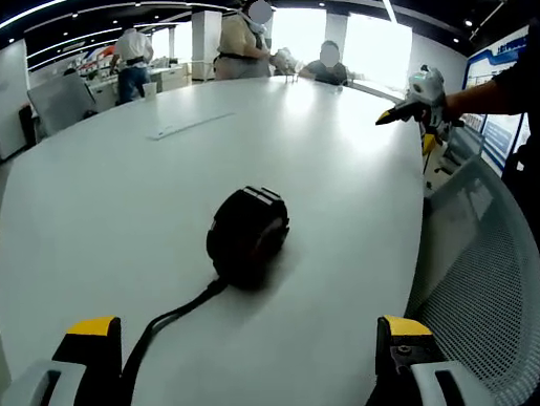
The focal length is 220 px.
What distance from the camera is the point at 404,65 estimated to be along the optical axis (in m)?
3.184

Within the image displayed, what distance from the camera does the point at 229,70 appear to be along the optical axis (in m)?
1.388

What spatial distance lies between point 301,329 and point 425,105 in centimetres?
50.1

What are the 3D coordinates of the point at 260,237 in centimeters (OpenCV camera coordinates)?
(-0.8, 2.9, 18.8)

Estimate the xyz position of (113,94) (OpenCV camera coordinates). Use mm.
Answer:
(-1897, -1406, 2042)

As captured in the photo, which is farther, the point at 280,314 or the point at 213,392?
the point at 280,314

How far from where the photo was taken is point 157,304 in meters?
0.188

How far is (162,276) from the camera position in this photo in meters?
0.215

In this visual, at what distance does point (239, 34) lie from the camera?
4.081 ft

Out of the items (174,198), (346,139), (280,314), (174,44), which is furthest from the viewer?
(174,44)

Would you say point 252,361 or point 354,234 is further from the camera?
point 354,234

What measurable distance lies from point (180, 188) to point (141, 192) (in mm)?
70

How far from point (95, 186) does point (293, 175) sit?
378 millimetres

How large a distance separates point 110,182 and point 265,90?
96.5 cm

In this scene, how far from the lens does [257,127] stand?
0.597 metres

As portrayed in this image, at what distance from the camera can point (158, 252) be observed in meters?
0.239

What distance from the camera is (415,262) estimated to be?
26.8cm

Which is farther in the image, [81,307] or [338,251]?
[338,251]

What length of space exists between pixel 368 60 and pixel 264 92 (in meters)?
3.999

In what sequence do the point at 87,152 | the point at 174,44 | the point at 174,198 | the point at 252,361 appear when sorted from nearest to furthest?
the point at 252,361, the point at 174,198, the point at 87,152, the point at 174,44

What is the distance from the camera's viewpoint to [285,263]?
24.9cm

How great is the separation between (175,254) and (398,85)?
4858mm

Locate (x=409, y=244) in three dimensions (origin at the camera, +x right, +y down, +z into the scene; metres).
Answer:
(0.218, 0.060, 0.295)
